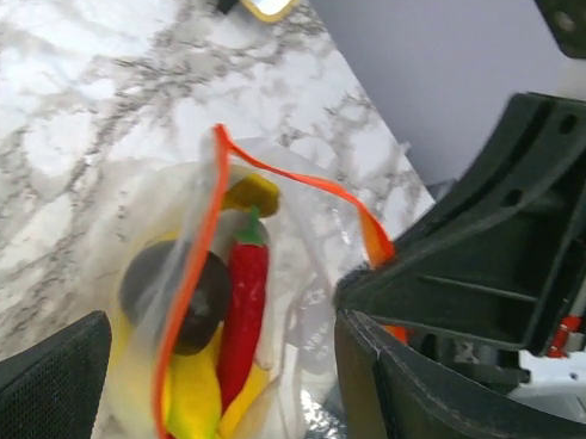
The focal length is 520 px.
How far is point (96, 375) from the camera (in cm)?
13.2
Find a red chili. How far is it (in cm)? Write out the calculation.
Position in the image: (251, 253)
Opposite edges: (234, 398), (254, 207)
Apparent size = sqrt((254 - 234)^2 + (398 - 207)^2) = 192 px
True size: about 12.0 cm
Depth = focal length * true size / apparent size = 520 * 12.0 / 192 = 32.5 cm
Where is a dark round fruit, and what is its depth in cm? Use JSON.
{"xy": [198, 328], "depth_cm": 28.2}
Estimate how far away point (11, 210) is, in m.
0.355
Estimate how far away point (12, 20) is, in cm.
38.3
